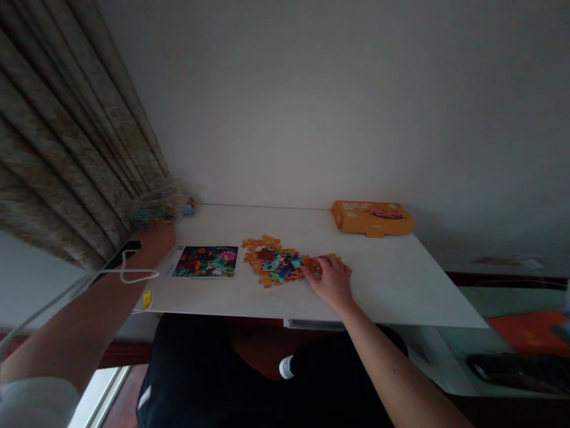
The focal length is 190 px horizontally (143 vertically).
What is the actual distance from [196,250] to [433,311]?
0.61m

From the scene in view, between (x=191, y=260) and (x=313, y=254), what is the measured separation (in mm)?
335

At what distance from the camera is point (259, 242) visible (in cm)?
55.3

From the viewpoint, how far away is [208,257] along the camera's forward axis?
1.601ft

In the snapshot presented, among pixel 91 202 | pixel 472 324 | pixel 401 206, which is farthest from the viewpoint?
pixel 401 206

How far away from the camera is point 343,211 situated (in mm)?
634

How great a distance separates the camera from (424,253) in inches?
23.29

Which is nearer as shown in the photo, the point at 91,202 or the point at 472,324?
the point at 91,202

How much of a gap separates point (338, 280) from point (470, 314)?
31.7cm

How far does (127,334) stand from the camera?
42.8 centimetres

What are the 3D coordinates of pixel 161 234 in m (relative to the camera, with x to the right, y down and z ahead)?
(-0.310, 0.067, 0.432)

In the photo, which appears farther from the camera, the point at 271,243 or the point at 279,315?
the point at 271,243

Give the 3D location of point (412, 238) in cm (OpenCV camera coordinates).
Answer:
(39.9, 10.2, 63.1)

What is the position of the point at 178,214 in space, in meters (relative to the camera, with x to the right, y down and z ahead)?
(-0.356, 0.003, 0.581)

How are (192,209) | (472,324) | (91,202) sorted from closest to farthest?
(91,202) < (472,324) < (192,209)

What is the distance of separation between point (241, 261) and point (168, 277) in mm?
185

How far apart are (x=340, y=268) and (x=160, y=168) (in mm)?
631

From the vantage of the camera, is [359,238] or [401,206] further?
[401,206]

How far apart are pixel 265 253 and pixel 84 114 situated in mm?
556

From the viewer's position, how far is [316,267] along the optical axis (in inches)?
19.59

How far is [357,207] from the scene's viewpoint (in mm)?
663

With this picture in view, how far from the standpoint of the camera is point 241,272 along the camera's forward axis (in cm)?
46.4

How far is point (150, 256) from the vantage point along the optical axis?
378mm
